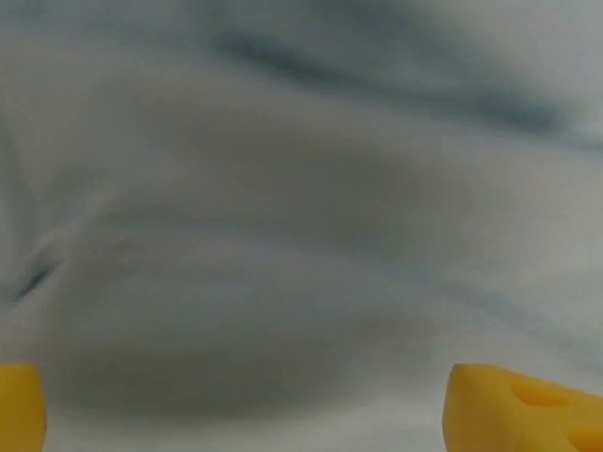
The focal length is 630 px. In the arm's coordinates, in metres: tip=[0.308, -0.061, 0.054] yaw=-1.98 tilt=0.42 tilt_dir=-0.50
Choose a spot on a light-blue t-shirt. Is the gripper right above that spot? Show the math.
Light-blue t-shirt: pixel (343, 78)
Spot straight below the gripper: (236, 328)
Offset right in the picture: about 0.021 m
Offset up in the picture: about 0.052 m
Picture right, in the arm's axes = (cos(yaw), sin(yaw)) = (cos(-1.98), sin(-1.98)) = (-0.398, -0.917)
Picture up, in the arm's axes = (-sin(yaw), cos(yaw)) = (0.917, -0.398)
Move = offset right * picture right + offset up * picture up = 0.021 * (-0.398, -0.917) + 0.052 * (0.917, -0.398) = (0.039, -0.040) m
Goal = tip + move = (0.308, -0.061) + (0.039, -0.040) = (0.347, -0.101) m
Length of the move = sqrt(0.039^2 + (-0.040)^2) = 0.056 m
Lined up (within 0.02 m)? 0.056 >= 0.02, so no
